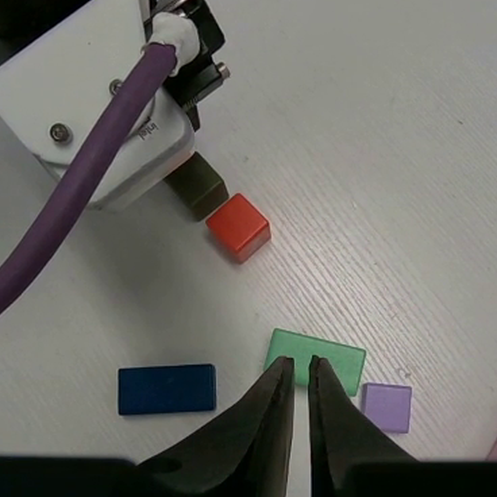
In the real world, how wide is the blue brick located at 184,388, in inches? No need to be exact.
About 1 inch, judging by the image.
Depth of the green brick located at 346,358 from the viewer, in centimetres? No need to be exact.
It's about 33 centimetres away.
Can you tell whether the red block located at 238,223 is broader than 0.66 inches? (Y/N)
Y.
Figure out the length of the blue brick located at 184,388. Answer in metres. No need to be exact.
Around 0.06 metres long.
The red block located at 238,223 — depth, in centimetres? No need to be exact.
Somewhere near 34 centimetres.
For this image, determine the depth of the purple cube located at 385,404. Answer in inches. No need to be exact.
13 inches.
